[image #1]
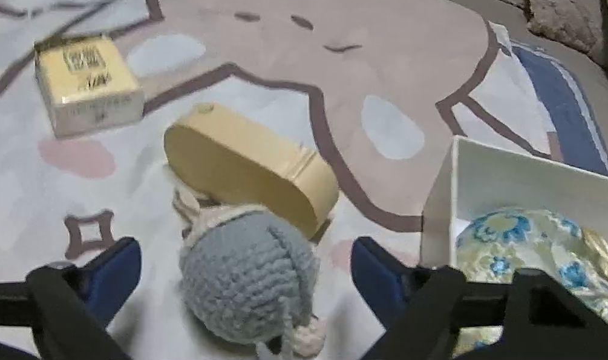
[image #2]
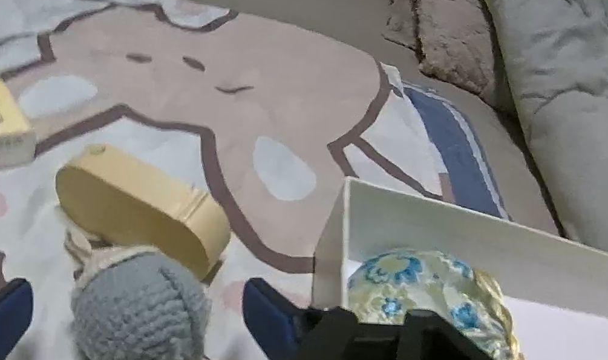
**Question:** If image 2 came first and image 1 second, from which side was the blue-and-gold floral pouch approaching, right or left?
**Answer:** left

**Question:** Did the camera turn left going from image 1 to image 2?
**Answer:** no

